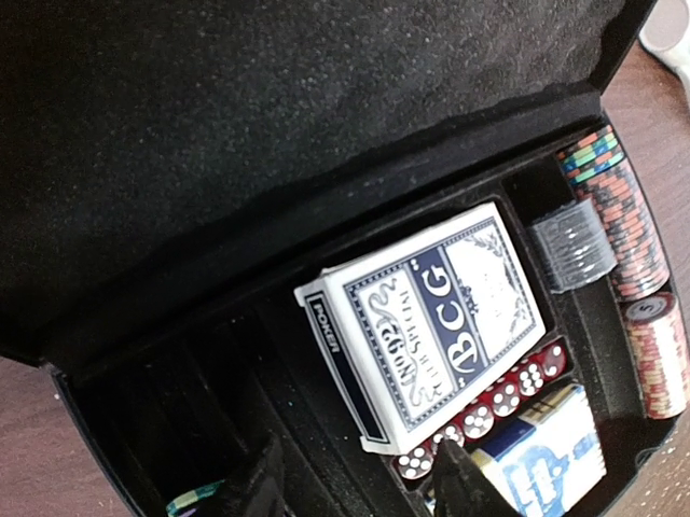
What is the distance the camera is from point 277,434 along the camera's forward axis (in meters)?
0.121

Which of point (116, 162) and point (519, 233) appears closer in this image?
point (116, 162)

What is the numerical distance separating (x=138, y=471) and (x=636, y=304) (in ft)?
0.877

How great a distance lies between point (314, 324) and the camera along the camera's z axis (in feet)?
0.398

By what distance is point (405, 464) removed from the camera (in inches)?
5.10

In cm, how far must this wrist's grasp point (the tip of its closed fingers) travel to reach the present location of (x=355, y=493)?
4.8

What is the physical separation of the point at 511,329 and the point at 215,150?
0.127m

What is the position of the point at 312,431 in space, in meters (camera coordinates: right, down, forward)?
(-0.015, 0.060, 0.124)

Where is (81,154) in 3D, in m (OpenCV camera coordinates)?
(-0.060, -0.025, 0.062)

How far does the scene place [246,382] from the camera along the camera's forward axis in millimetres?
120

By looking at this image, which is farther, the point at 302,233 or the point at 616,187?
the point at 616,187

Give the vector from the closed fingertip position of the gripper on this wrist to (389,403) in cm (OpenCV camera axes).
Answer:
(1.0, -1.1, 1.6)

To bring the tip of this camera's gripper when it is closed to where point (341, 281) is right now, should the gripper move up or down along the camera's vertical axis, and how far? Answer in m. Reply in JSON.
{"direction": "up", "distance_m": 0.049}

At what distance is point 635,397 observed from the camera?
0.534ft

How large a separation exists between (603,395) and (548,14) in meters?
0.202

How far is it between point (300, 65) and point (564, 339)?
0.158 m

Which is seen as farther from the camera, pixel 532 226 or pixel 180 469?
pixel 532 226

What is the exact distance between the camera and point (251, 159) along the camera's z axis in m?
0.097

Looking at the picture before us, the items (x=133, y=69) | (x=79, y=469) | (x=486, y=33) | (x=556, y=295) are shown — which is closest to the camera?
(x=133, y=69)

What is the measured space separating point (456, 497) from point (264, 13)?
0.369 feet

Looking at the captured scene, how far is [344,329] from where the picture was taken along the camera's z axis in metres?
0.109

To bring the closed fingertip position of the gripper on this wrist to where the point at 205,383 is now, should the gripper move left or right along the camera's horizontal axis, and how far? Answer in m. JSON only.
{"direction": "left", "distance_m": 0.053}

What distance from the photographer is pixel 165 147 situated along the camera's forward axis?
0.075m

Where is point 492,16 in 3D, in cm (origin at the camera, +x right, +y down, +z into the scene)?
(4.5, -8.2, 9.2)

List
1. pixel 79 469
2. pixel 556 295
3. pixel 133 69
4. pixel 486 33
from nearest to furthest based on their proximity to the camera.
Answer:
pixel 133 69
pixel 486 33
pixel 79 469
pixel 556 295

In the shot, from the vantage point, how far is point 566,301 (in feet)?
0.568

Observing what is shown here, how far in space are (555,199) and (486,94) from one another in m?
0.067
